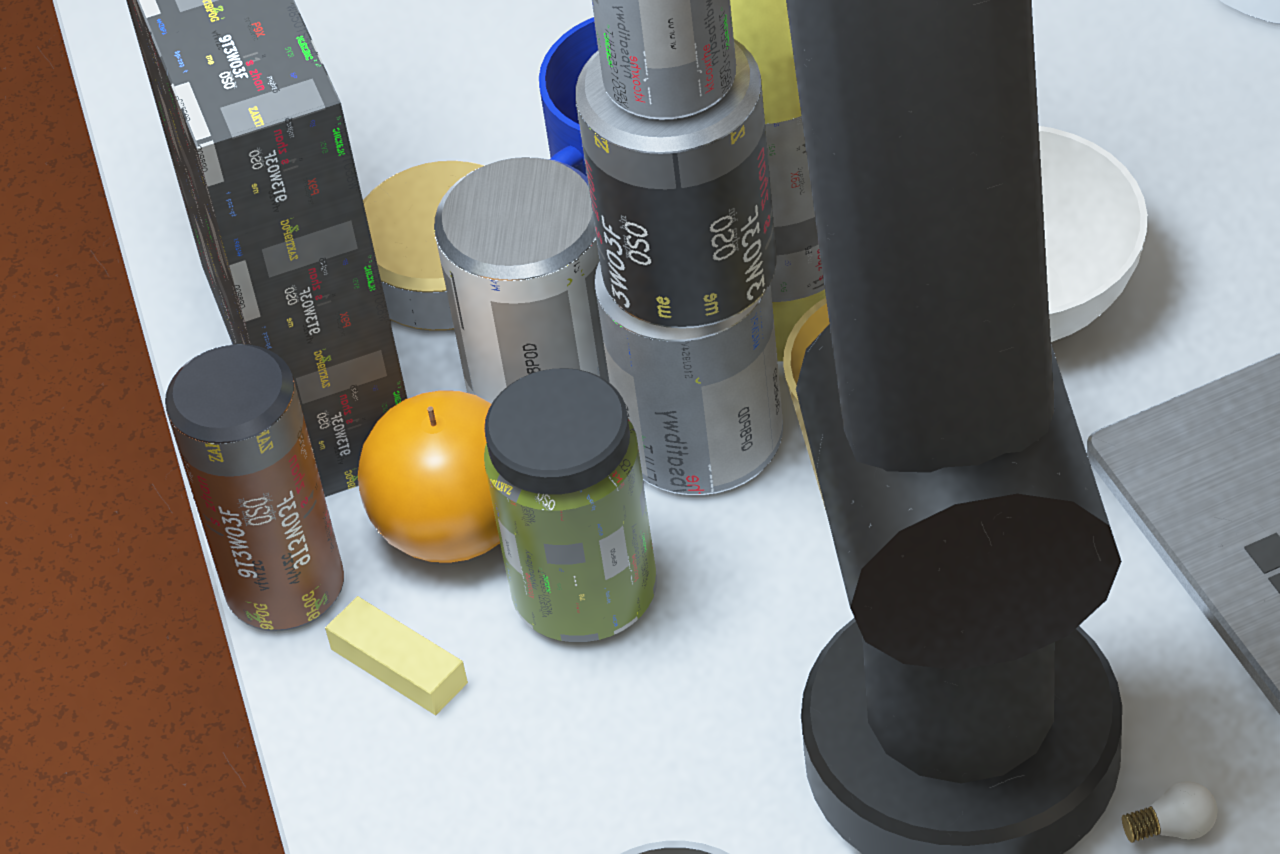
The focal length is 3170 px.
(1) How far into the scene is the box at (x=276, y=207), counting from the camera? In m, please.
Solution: Approximately 1.29 m.
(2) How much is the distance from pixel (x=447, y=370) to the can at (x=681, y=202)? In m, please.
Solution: roughly 0.24 m
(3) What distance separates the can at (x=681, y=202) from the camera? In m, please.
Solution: It's roughly 1.26 m from the lens.
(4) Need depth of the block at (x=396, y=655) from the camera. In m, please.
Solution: That's 1.34 m.
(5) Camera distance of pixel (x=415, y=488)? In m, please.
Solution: It's about 1.34 m away.
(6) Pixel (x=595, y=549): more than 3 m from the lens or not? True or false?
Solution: false
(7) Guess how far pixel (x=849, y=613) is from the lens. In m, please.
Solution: The camera is 1.35 m from pixel (x=849, y=613).
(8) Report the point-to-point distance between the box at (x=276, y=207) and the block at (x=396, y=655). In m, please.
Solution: roughly 0.20 m
